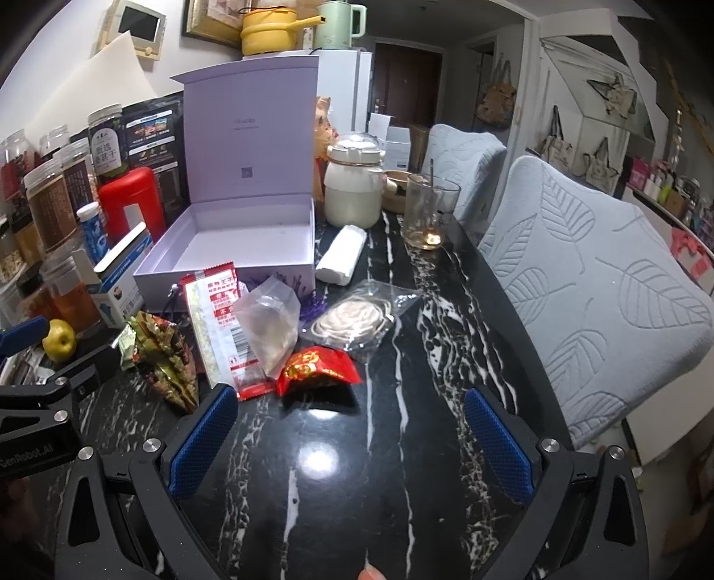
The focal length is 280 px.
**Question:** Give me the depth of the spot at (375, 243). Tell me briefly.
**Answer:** Estimated at 43.4 cm.

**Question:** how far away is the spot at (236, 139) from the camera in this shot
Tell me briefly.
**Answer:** About 35.5 cm from the camera.

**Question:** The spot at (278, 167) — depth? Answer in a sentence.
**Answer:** I'd estimate 39.6 cm.

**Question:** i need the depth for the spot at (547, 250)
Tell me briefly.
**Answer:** Approximately 34.5 cm.

